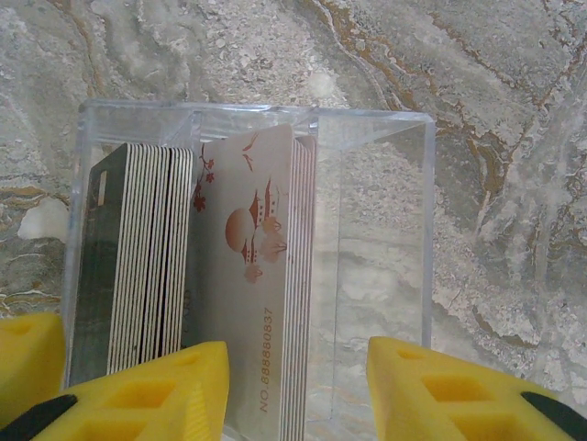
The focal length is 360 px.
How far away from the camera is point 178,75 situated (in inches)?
5.99

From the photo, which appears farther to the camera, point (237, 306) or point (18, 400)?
point (237, 306)

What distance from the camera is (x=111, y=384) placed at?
0.227 ft

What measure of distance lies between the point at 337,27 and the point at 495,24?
8.6cm

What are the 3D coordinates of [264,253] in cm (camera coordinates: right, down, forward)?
(-0.8, 0.9, 9.7)

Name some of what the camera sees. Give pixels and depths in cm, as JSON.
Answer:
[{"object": "card holder", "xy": [381, 230], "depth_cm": 16.4}]

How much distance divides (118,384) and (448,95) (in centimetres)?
18.0

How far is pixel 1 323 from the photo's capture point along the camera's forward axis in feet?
0.261

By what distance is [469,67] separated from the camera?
179mm

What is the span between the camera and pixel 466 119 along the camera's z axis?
0.578 feet

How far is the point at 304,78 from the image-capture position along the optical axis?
162mm

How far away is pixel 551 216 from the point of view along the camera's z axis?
0.182m

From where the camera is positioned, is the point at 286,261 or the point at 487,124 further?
the point at 487,124

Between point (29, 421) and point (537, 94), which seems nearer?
point (29, 421)

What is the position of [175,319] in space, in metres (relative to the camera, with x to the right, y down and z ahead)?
(-0.032, 0.026, 0.095)

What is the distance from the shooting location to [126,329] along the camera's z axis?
3.54 inches

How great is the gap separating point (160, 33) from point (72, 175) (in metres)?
0.070

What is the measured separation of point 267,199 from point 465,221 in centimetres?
11.7
